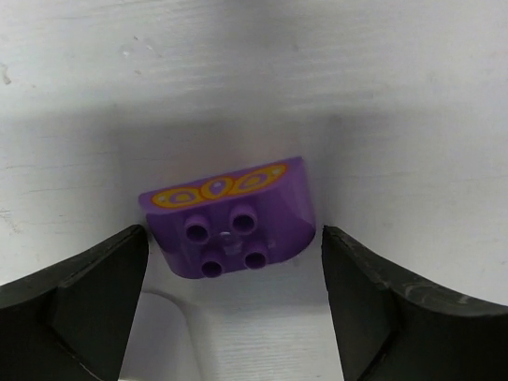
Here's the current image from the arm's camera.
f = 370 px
The purple lego, left or right of the fingertips, and how much in millimeters? A rough figure will do. Tell me briefly.
Answer:
Just about 5 millimetres right.
